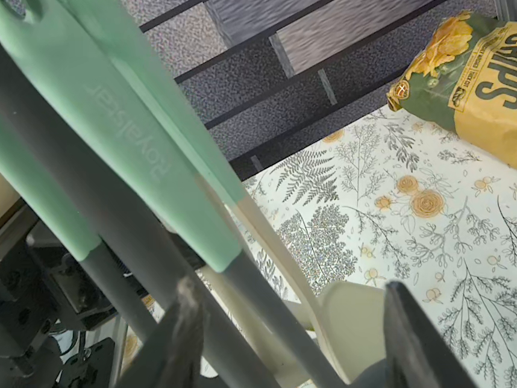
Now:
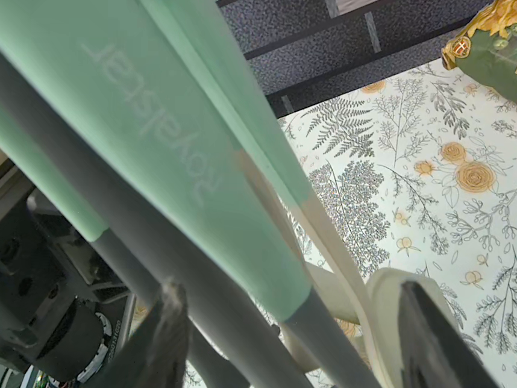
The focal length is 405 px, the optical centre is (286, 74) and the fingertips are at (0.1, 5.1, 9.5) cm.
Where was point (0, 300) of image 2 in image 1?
[4, 326]
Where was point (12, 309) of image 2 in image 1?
[14, 336]
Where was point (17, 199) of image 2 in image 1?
[18, 238]
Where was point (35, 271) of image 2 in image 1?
[32, 303]
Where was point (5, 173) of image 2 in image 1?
[7, 220]
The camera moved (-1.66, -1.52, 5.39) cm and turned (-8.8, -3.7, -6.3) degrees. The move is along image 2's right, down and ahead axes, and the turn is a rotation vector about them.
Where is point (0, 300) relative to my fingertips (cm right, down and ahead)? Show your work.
In image 1: (4, 326)
Lens distortion: small
Corrected for the turn = (4, 326) rotated by (8.8, 3.7, 6.3) degrees = (39, 212)
Parallax in y = 212 - 300 = -88 px
Pixels from centre = 212 - 74 = 138 px
Depth = (focal length × move down - pixels from centre × move ahead) / parallax = (405 × (-1.52) - 138 × 5.39) / (-88) = (-615.6 - 743.82) / (-88) = -1359.42 / (-88) = 15.4 cm
Right of the camera ≈ -10.9 cm
Down from the camera ≈ 8.0 cm
Offset = (right, down, depth) - fingertips = (-10.9, 8.0, 15.4) - (0.1, 5.1, 9.5) = (-11.0, 2.9, 5.9) cm
Would the fingertips close on that exact spot? no
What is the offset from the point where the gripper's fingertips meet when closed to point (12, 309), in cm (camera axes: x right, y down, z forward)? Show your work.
In image 1: (14, 336)
Lens distortion: small
Corrected for the turn = (14, 336) rotated by (8.8, 3.7, 6.3) degrees = (48, 222)
Parallax in y = 222 - 309 = -87 px
Pixels from centre = 222 - 74 = 148 px
Depth = (focal length × move down - pixels from centre × move ahead) / parallax = (405 × (-1.52) - 148 × 5.39) / (-87) = (-615.6 - 797.72) / (-87) = -1413.32 / (-87) = 16.2 cm
Right of the camera ≈ -11.0 cm
Down from the camera ≈ 8.8 cm
Offset = (right, down, depth) - fingertips = (-11.0, 8.8, 16.2) - (0.1, 5.1, 9.5) = (-11.1, 3.7, 6.7) cm
Would the fingertips close on that exact spot? no
